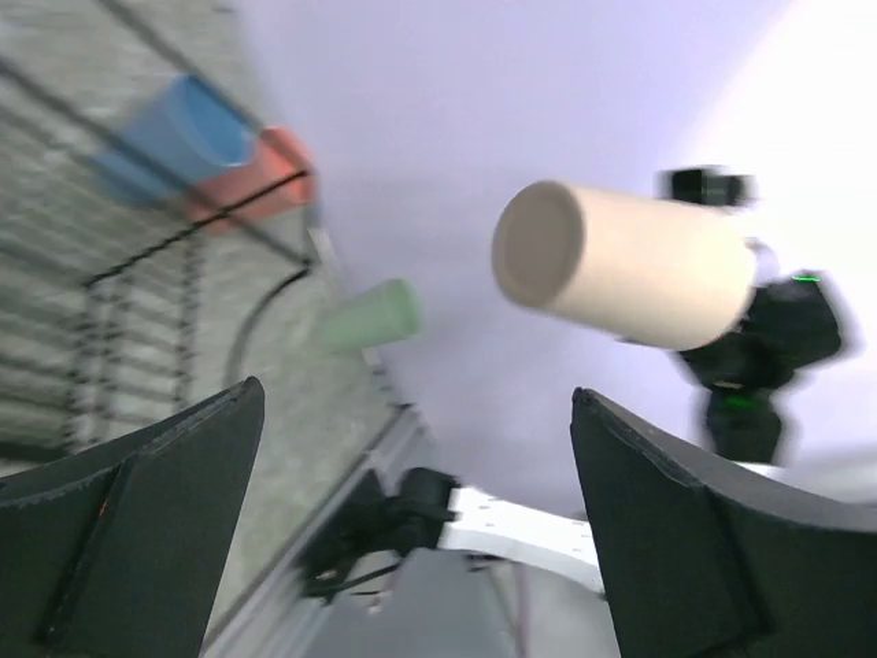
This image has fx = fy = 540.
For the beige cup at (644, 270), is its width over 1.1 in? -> Yep
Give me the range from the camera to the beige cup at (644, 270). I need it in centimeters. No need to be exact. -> 26 cm
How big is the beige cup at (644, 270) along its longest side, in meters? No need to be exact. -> 0.15 m
